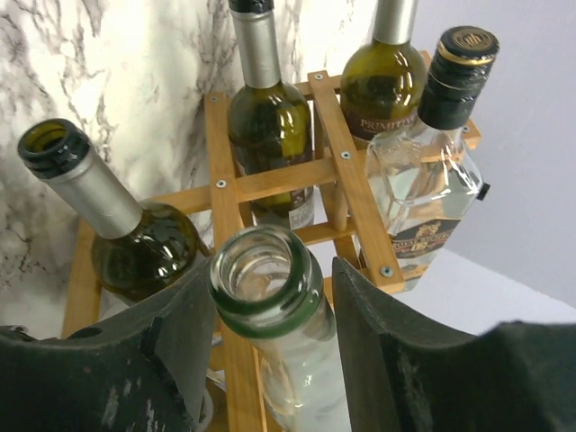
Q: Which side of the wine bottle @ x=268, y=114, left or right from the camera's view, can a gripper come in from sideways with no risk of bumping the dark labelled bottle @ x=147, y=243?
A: right
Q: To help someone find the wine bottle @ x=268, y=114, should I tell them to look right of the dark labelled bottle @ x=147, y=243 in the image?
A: yes
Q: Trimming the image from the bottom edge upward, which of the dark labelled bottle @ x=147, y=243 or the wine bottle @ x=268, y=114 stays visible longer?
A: the wine bottle
